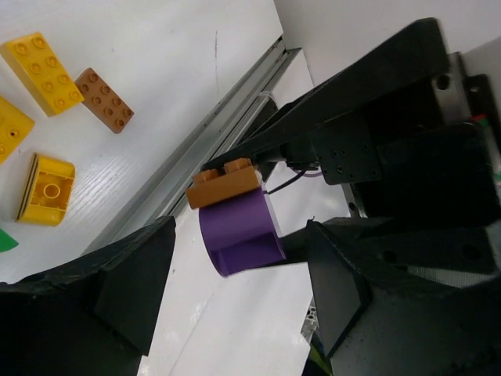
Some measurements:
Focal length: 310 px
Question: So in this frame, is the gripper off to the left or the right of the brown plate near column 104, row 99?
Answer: right

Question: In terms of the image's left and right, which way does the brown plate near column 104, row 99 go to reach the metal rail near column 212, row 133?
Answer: right

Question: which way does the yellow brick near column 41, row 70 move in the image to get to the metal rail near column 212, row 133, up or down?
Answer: down

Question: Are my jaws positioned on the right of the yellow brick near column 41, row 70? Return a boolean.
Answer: true

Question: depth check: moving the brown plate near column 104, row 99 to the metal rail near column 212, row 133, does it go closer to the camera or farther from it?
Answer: farther

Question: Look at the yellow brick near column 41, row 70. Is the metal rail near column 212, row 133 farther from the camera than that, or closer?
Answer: farther

